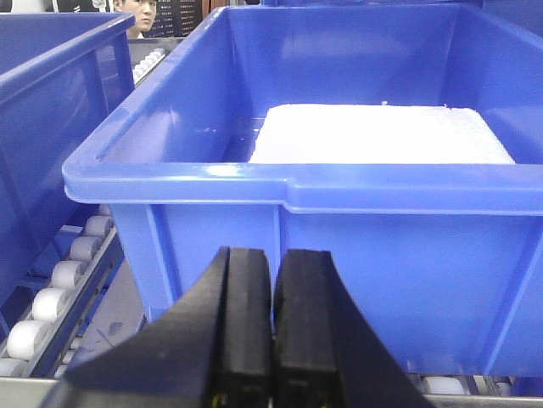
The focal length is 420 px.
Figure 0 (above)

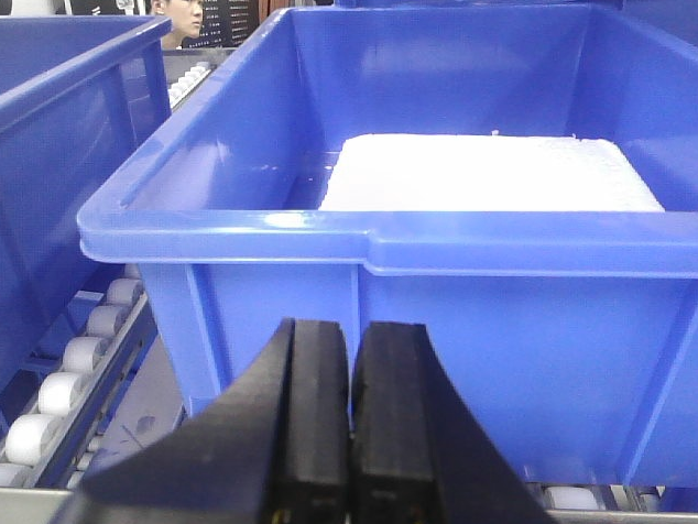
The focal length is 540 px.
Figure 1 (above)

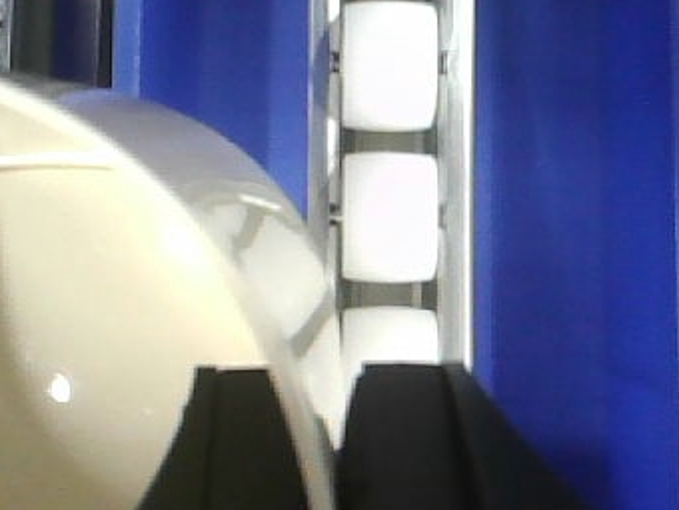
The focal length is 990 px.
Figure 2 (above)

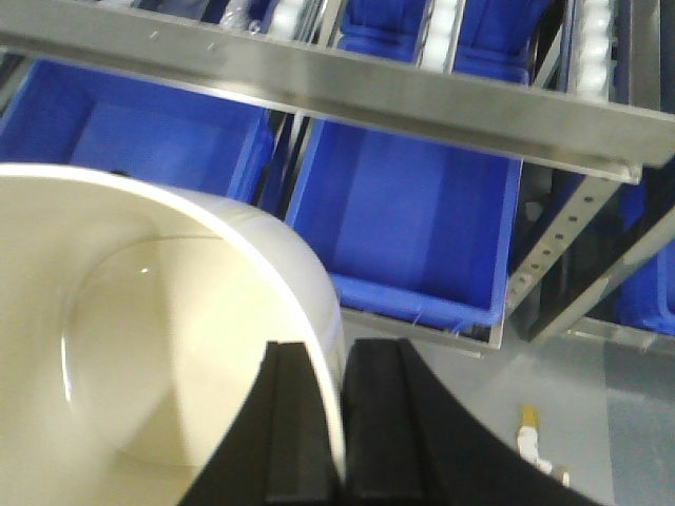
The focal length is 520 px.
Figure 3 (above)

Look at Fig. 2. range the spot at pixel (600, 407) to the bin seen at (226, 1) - 38.1 cm.
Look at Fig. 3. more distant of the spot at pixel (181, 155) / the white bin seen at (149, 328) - The spot at pixel (181, 155).
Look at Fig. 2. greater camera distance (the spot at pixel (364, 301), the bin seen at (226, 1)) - The bin seen at (226, 1).
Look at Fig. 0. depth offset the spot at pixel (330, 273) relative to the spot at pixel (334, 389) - 3.1 cm.
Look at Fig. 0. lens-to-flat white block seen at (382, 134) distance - 43.8 cm.
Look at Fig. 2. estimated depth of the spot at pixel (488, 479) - 9.1 cm.
